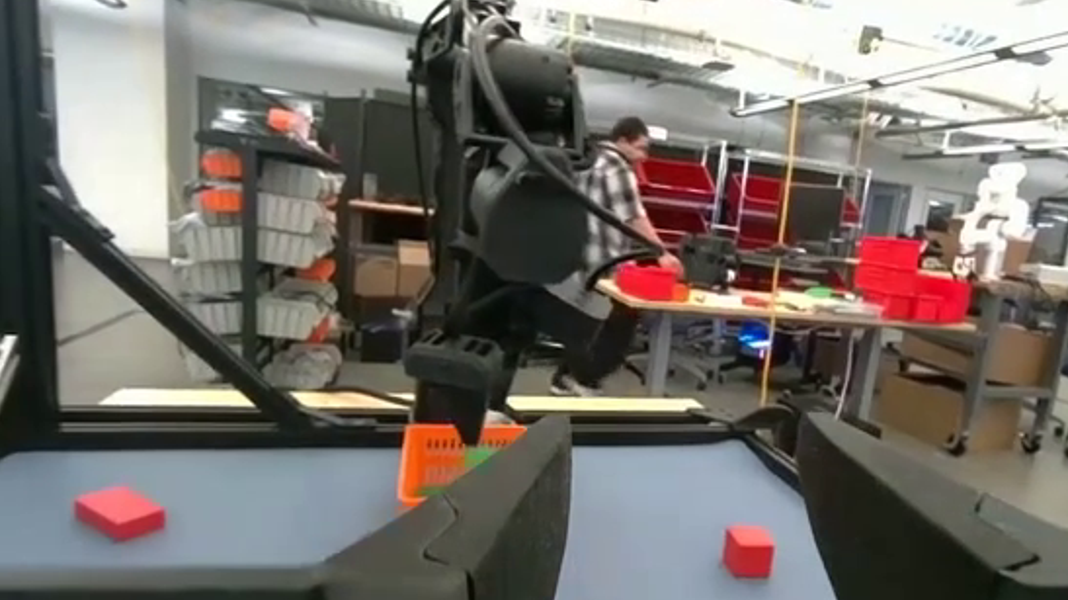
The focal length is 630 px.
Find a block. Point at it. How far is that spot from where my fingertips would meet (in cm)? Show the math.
Where the fingertips would meet: pixel (684, 434), depth: about 10.9 cm
Block: pixel (116, 511), depth: about 45.7 cm
Ahead = object depth - fingertip depth = 45.7 - 10.9 = 34.8 cm
Right of the fingertips: about -38.2 cm
Down from the fingertips: about 11.6 cm
Total distance = sqrt(ahead^2 + right^2 + down^2) = sqrt(34.8^2 + (-38.2)^2 + 11.6^2) = 53.0 cm
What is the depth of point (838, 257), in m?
3.526
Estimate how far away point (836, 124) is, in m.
4.902
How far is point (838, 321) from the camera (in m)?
2.511
